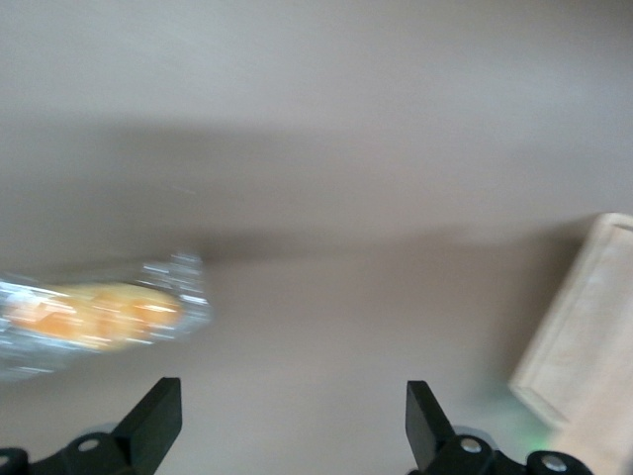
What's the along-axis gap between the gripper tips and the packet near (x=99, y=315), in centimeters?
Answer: 19.5 cm.
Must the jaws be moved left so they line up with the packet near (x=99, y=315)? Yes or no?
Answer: Yes.
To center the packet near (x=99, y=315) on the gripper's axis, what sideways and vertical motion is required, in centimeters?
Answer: 19.6 cm to the left / 4.9 cm down.
